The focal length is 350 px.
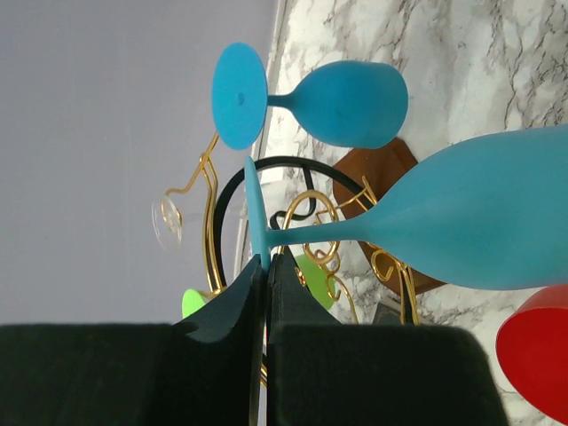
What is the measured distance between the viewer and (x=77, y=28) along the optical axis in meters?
0.42

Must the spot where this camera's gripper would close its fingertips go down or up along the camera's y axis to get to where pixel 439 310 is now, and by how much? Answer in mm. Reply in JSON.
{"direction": "down", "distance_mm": 103}

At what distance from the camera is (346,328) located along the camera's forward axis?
33 mm

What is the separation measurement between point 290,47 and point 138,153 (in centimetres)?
29.5

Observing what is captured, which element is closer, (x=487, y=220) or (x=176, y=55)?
(x=487, y=220)

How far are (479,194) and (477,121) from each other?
0.933 feet

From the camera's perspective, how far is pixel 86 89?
0.46 metres

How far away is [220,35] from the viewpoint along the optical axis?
0.54 meters

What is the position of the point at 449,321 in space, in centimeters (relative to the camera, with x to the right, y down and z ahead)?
(20.9, 13.4, 44.6)

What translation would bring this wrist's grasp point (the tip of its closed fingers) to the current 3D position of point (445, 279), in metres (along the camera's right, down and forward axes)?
(0.081, 0.010, 0.014)

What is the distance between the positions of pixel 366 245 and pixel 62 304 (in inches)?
19.94

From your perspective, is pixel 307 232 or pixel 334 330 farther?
pixel 307 232

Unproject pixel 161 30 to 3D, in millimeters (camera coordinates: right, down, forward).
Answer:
(-174, -260, 479)

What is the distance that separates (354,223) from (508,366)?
0.19m

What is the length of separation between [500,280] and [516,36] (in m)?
0.30

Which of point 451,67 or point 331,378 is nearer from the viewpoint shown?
point 331,378

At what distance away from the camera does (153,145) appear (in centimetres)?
55.1

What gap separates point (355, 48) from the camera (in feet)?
1.54

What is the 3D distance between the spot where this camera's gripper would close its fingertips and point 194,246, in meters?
0.59

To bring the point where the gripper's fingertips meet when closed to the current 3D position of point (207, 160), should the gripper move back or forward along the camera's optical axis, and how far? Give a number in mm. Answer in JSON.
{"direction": "forward", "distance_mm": 175}

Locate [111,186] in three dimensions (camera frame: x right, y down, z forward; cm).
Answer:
(-27.4, -4.8, 54.0)

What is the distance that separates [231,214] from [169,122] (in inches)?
9.64

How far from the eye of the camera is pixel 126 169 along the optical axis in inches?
21.32

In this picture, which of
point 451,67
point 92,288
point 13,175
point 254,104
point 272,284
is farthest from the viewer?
point 92,288

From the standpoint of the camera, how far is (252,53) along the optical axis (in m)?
0.23

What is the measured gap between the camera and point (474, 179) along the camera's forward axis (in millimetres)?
144

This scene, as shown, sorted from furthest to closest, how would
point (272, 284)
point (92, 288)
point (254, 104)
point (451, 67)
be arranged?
1. point (92, 288)
2. point (451, 67)
3. point (254, 104)
4. point (272, 284)
